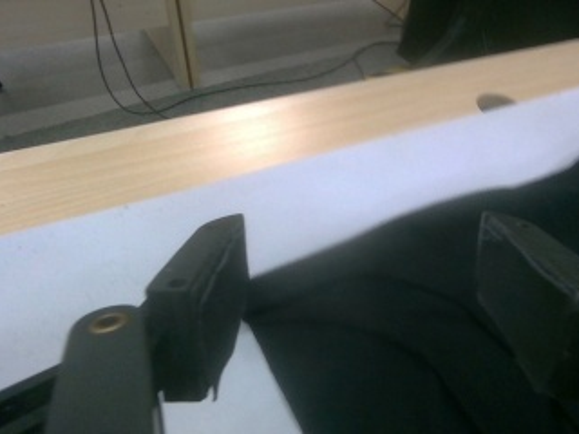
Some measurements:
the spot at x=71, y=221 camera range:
23.7 cm
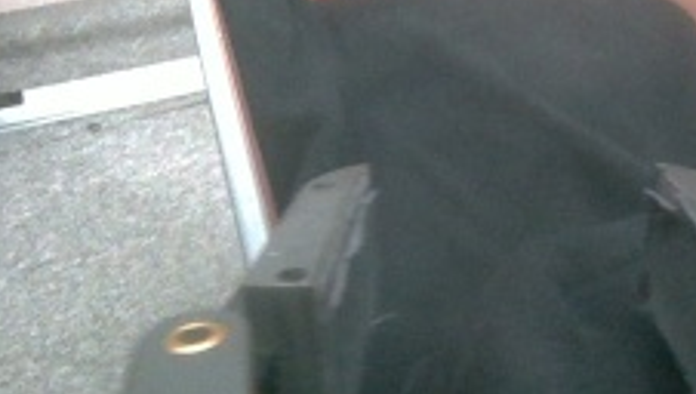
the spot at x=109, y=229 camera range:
107.7 cm
